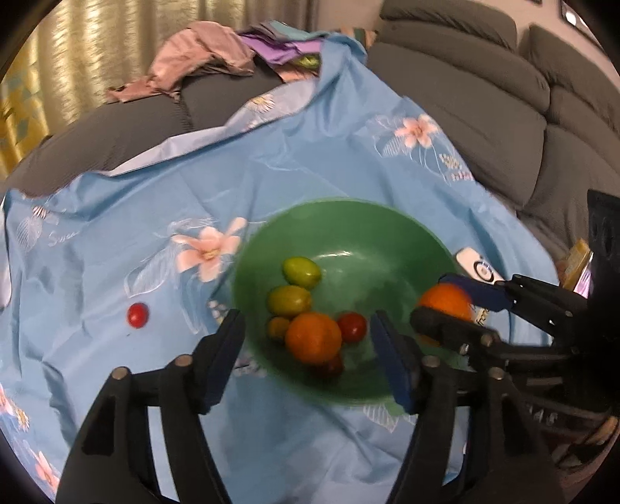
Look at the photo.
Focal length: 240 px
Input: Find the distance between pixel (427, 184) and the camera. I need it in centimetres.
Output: 43.7 cm.
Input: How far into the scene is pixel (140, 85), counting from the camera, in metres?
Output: 0.341 m.
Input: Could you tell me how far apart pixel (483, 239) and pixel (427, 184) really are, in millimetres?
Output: 170 mm.
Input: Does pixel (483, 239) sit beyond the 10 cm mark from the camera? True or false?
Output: True.
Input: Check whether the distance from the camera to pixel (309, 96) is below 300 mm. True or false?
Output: False.
